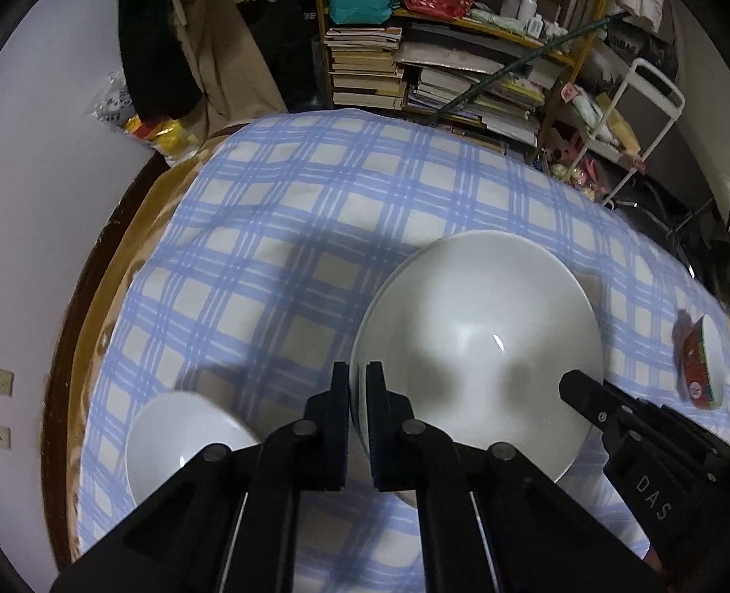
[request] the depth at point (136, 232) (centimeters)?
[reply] 27.6
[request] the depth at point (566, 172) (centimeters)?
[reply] 66.4
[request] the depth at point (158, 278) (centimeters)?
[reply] 20.4
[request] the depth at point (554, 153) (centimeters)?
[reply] 70.4
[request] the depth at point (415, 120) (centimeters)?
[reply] 75.2
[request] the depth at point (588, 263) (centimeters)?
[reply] 20.2
